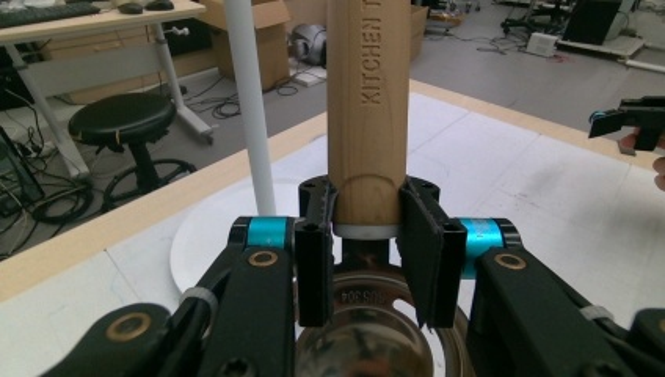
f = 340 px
**Is it the spot at 201,107 or the spot at 606,71 that's farther from the camera?**
Of the spot at 201,107 and the spot at 606,71, the more remote from the camera is the spot at 606,71.

**what is distance of the spot at 311,32 to the camera
(in meters)**
The camera sees the spot at 311,32 at a depth of 2.47 meters.

**For this image, is the camera closer to the spot at 333,142 or not, when compared with the spot at 54,333? Return a boolean.**
true

**What distance is the spot at 182,148 from the camera at (meters)?**
As far as I can tell, the spot at 182,148 is 1.72 meters from the camera.

**What's the depth to the spot at 457,245 (meters)?**
The scene depth at the spot at 457,245 is 0.08 meters.

**How far is it from the spot at 606,71 over to the spot at 457,245 (meters)?**
In the real scene, the spot at 606,71 and the spot at 457,245 are separated by 3.48 meters, point to point.

**What's the spatial distance between the spot at 311,32 and the spot at 54,333 (meters)?**
Going straight from the spot at 311,32 to the spot at 54,333 covers 2.52 meters.

